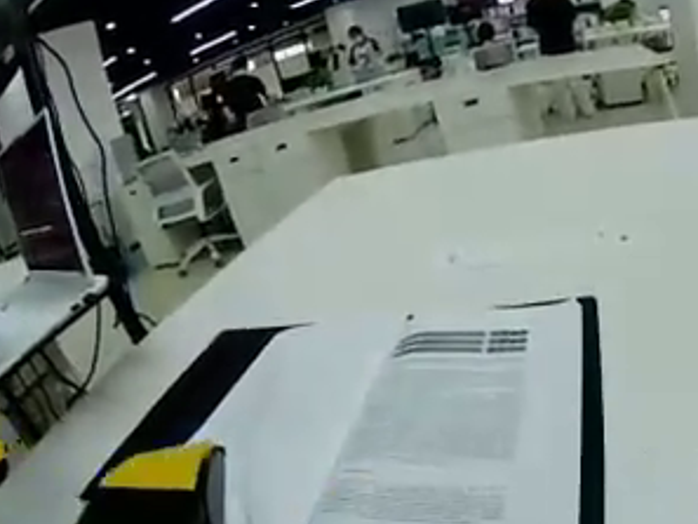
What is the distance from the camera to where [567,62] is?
254.4cm

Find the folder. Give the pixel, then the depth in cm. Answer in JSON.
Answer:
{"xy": [391, 447], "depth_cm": 36.2}

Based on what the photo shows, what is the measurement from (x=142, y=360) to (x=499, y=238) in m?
0.55

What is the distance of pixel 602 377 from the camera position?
0.35 meters

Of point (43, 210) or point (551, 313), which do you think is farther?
point (43, 210)

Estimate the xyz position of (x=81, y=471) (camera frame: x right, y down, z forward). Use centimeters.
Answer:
(-32.1, 23.6, 47.8)

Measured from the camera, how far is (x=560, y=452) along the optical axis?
294 mm

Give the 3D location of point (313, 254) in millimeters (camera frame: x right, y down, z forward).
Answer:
(-60, -12, 846)

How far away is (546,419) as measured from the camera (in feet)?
1.07

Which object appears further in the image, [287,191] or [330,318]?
[287,191]

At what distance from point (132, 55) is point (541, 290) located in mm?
6354

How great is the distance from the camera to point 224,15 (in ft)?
18.19

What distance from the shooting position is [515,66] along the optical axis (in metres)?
2.95

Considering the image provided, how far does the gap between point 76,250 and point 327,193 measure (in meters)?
0.71

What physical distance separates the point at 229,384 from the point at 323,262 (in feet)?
1.00

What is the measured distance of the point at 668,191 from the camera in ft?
1.99

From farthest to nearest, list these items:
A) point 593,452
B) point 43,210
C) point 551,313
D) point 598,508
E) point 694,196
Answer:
point 43,210
point 694,196
point 551,313
point 593,452
point 598,508

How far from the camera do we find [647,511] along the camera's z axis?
9.15 inches
